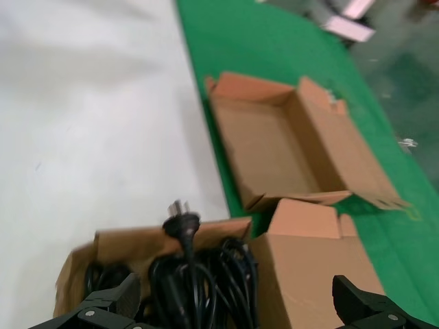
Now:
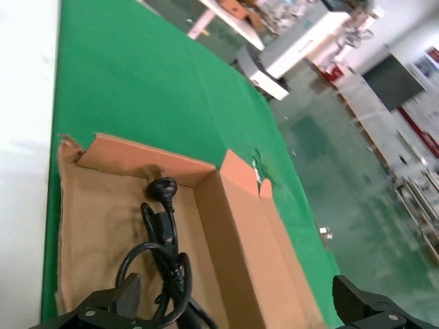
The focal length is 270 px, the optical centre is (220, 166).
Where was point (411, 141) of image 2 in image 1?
out of view
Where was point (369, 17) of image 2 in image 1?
out of view
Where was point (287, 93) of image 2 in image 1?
[372, 32]
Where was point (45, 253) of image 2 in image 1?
[209, 134]
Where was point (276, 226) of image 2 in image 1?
[352, 133]
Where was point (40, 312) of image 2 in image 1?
[215, 157]
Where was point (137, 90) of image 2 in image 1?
[232, 50]
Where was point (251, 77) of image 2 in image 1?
[325, 24]
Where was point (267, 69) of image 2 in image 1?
[343, 11]
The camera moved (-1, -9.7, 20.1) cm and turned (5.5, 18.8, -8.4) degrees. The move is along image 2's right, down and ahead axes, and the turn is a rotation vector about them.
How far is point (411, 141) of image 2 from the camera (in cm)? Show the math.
Match in image 1: out of view, so can't triangulate
Depth ≈ 546.2 cm
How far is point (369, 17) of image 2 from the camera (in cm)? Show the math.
Match in image 1: out of view, so can't triangulate
Depth ≈ 234.9 cm
